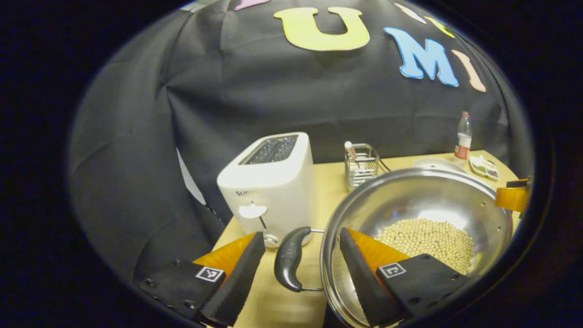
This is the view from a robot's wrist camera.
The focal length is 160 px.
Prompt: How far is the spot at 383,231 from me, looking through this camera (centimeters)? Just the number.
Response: 19.0

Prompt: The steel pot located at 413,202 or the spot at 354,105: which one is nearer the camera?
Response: steel pot located at 413,202

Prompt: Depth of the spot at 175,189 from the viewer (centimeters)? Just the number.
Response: 47.2

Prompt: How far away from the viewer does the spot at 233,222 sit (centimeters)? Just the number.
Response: 35.1

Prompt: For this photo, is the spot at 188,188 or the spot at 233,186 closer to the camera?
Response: spot at 233,186

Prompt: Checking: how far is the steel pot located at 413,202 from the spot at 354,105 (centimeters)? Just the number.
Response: 38.9

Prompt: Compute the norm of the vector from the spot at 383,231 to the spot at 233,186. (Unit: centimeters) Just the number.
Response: 23.3

